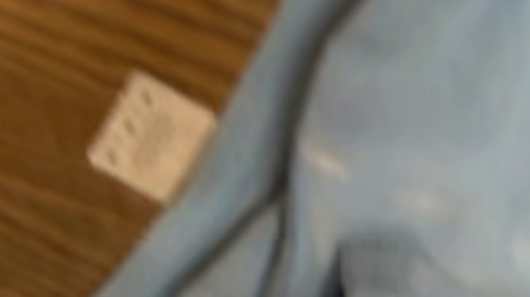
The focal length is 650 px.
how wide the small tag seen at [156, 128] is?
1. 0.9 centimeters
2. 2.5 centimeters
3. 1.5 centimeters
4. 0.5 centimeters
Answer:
2. 2.5 centimeters
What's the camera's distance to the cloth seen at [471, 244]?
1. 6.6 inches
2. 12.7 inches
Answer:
1. 6.6 inches
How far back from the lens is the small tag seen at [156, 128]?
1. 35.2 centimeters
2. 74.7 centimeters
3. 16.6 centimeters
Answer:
3. 16.6 centimeters
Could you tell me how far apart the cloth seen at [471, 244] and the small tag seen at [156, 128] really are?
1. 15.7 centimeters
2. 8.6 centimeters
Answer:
2. 8.6 centimeters
